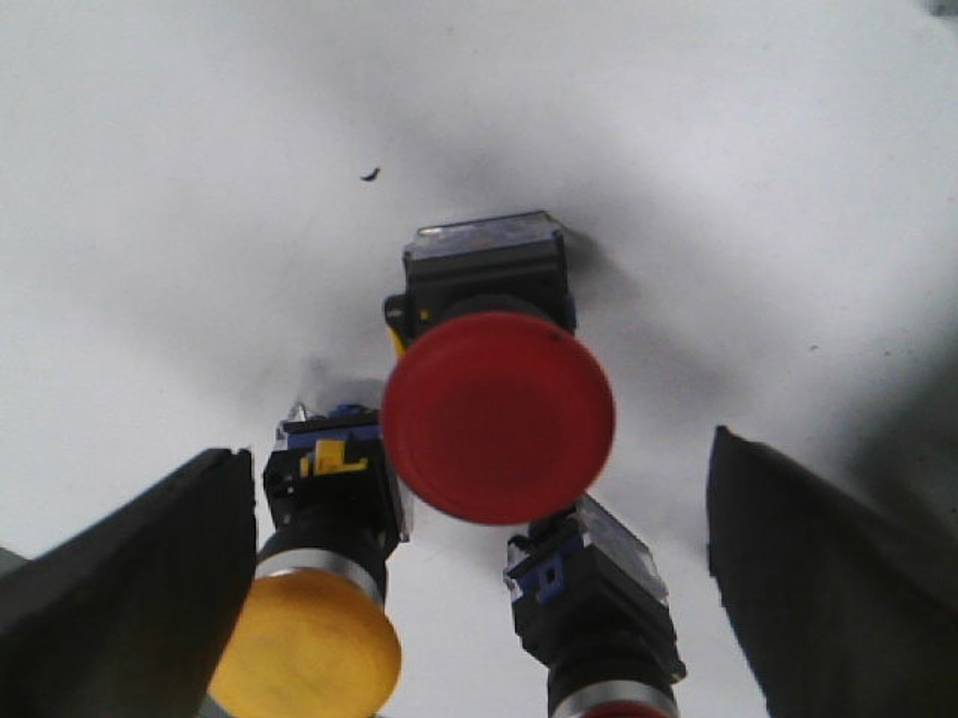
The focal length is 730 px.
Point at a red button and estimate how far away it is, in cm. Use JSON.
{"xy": [500, 410], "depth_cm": 11.8}
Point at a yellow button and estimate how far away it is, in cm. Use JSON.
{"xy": [310, 651], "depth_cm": 13.6}
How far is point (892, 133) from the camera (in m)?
0.176
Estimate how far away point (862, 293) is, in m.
0.191
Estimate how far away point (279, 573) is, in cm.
13.9
